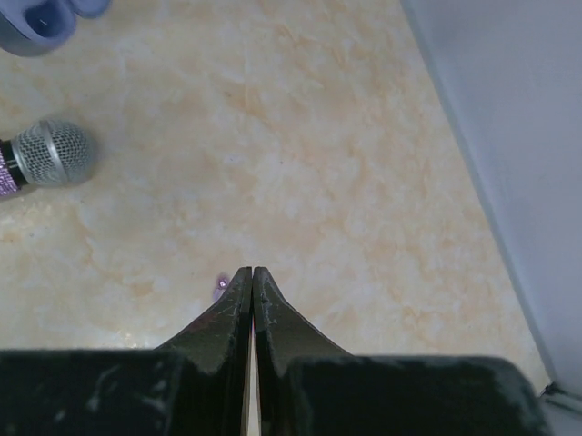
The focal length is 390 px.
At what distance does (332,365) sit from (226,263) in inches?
13.99

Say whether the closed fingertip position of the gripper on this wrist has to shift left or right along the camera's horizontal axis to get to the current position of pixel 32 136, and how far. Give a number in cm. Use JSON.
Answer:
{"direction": "left", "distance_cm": 17.2}

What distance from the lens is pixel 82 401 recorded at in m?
0.030

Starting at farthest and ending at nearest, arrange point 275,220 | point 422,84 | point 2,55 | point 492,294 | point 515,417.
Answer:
point 492,294
point 422,84
point 275,220
point 2,55
point 515,417

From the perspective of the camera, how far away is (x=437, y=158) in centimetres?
51.3

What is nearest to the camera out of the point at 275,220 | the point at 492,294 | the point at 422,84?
the point at 275,220

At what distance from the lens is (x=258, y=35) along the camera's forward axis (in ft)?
1.326

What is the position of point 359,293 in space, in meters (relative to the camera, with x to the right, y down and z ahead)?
(0.077, 0.086, 0.451)

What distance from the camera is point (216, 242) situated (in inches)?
14.84

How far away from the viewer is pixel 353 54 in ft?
1.503

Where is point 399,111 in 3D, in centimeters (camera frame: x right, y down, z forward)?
(13.1, -12.9, 48.6)

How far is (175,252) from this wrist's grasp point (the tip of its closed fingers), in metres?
0.230

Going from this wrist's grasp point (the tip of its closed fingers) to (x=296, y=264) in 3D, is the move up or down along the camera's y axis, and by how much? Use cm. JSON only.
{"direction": "down", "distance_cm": 2.8}

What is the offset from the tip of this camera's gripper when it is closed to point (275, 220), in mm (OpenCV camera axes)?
(-3, -19, 257)

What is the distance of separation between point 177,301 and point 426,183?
331 mm

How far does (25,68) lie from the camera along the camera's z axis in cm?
30.7

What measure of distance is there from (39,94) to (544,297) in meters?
0.667

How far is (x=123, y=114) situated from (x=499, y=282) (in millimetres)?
522

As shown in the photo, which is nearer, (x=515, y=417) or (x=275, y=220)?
(x=515, y=417)

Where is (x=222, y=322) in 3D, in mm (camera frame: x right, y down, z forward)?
(-16, 24, 89)

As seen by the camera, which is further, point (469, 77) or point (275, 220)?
point (469, 77)

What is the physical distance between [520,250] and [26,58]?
62.9 centimetres

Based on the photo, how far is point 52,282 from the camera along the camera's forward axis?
0.311m

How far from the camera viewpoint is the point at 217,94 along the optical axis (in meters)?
0.382

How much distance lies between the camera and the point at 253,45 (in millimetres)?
401

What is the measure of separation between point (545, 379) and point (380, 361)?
0.712 metres
